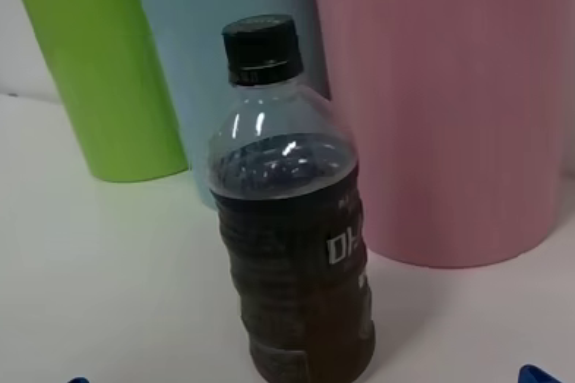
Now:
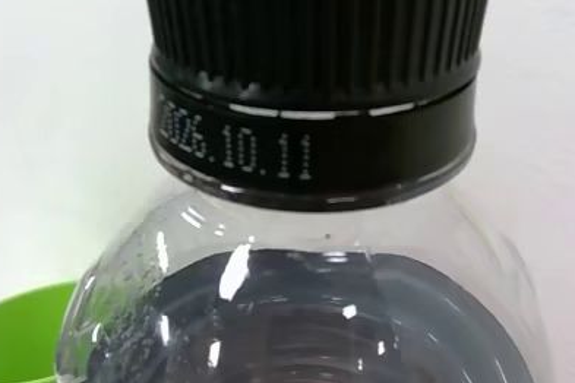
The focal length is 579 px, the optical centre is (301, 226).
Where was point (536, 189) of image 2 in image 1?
out of view
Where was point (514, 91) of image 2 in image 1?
out of view
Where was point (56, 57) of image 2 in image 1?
out of view
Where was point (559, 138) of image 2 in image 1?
out of view
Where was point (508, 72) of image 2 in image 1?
out of view
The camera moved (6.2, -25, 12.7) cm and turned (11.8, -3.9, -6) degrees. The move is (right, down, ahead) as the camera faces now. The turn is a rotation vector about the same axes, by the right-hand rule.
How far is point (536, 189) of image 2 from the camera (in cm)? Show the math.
Same point in image 1: out of view, so can't triangulate
Depth by eye ≈ 24.5 cm
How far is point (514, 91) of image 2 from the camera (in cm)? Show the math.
Same point in image 1: out of view, so can't triangulate
Depth by eye ≈ 23.8 cm
